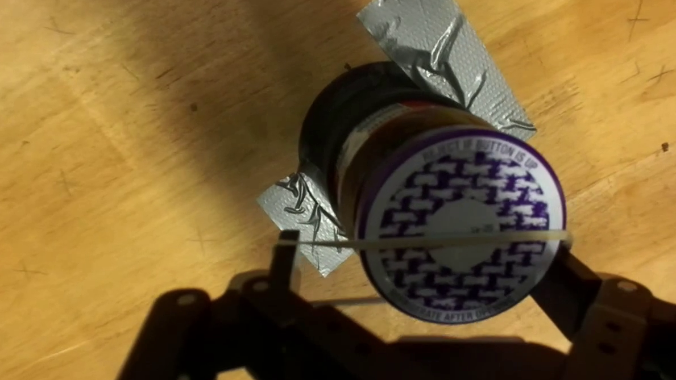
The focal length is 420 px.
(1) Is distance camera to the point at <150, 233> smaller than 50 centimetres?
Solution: Yes.
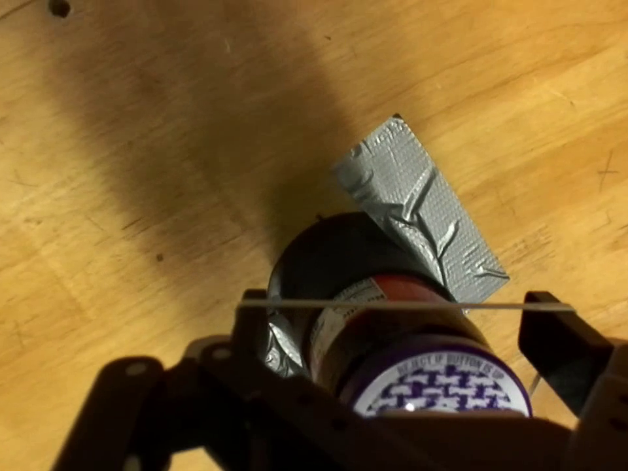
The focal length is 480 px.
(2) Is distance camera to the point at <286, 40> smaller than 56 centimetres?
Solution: Yes.
